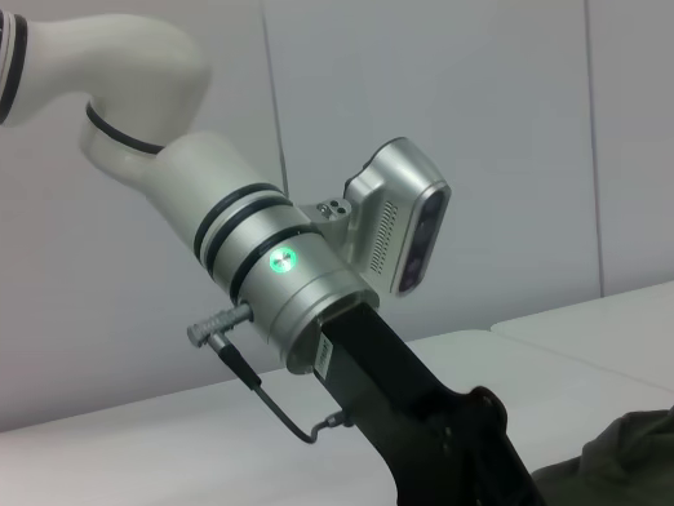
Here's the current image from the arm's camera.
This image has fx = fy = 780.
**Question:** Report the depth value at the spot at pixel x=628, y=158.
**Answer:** Around 40.5 inches.

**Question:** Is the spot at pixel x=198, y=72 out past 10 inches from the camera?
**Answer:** Yes.

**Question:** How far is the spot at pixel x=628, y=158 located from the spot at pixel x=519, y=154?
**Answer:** I get 6.2 inches.

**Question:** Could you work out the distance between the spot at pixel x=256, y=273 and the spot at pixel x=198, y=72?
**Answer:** About 5.2 inches, straight-line.

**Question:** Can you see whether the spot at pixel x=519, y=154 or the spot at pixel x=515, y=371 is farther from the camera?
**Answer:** My answer is the spot at pixel x=519, y=154.

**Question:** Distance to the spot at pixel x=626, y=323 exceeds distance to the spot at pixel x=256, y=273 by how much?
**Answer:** By about 18.2 inches.

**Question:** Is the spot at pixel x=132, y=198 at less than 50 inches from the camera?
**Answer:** Yes.

